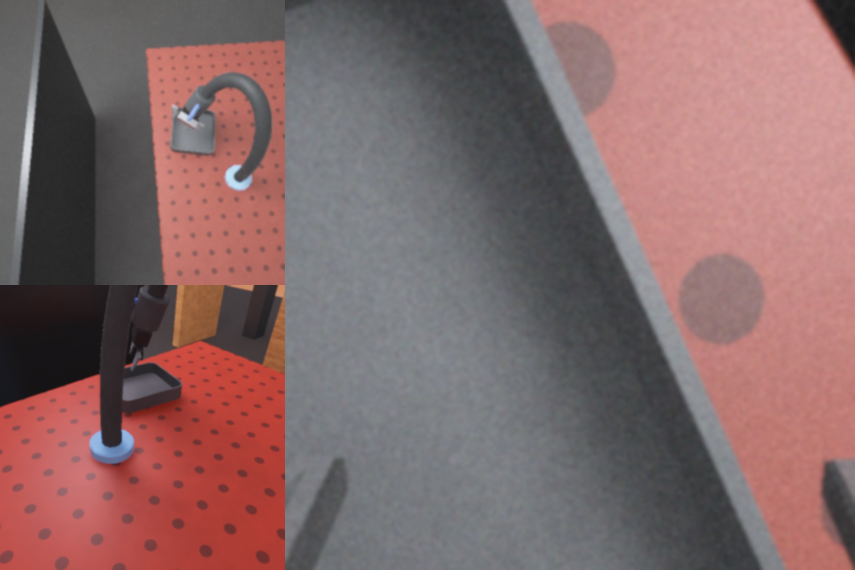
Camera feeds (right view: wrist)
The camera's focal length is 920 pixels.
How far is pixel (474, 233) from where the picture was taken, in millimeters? 181mm
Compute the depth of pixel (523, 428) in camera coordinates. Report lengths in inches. 7.3in
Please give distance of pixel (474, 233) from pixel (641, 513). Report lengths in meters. 0.067m
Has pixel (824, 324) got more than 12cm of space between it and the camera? yep
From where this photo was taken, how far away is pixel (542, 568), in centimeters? 18.8cm
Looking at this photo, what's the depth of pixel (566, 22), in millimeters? 185mm
